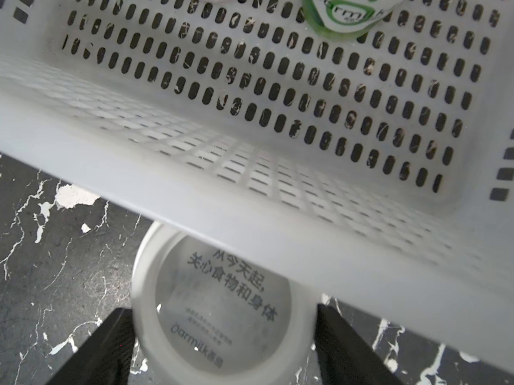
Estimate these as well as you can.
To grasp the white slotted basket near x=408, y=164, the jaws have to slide right.
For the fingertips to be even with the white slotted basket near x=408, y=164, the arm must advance 8.1 centimeters.
